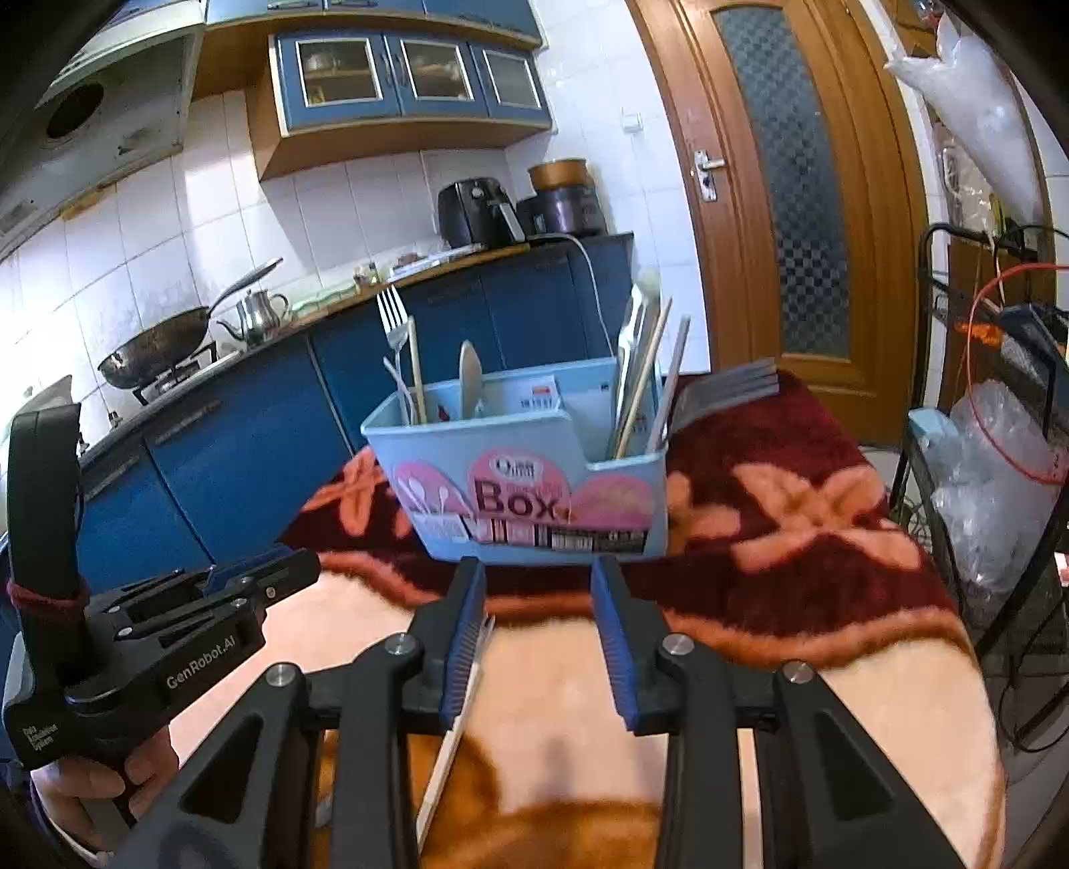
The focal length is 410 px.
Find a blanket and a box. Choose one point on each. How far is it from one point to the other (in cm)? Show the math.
Blanket: at (785, 559), depth ≈ 21.8 cm
Box: at (518, 484), depth ≈ 23.8 cm
Offset in the image plane ≈ 17.4 cm
Depth offset = 23.8 − 21.8 = 2.0 cm
Straight-line distance = √(offset in the image plane² + depth offset²) = √(17.4² + 2.0²) = 17.5 cm
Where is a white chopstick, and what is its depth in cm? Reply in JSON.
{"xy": [655, 432], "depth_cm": 21.9}
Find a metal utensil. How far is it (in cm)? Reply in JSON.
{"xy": [469, 360], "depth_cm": 25.2}
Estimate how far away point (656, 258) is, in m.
1.374
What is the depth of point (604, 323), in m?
1.380
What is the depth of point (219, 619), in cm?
9.6
